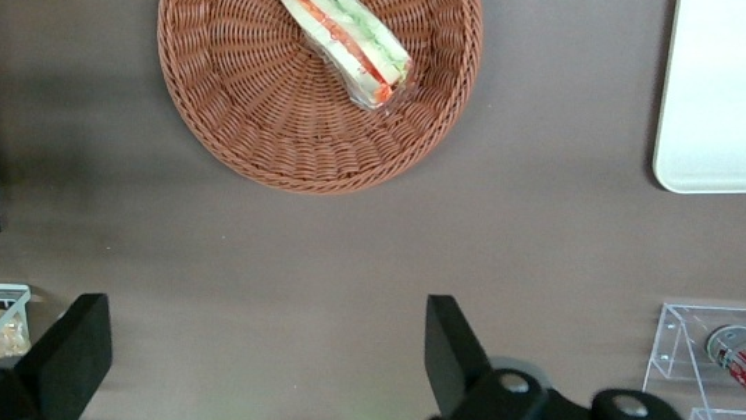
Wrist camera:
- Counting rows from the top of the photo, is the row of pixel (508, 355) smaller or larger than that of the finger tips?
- The row number is larger for pixel (508, 355).
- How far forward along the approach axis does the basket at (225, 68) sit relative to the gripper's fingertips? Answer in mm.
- 391 mm along the approach axis.
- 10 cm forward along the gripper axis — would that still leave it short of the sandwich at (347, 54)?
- yes
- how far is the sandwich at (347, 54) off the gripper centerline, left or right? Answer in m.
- Probably 0.043 m to the right.
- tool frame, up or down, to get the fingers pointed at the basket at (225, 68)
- Move the gripper up.
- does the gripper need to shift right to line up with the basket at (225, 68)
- no
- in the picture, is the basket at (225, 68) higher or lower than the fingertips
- The basket at (225, 68) is higher in the picture.
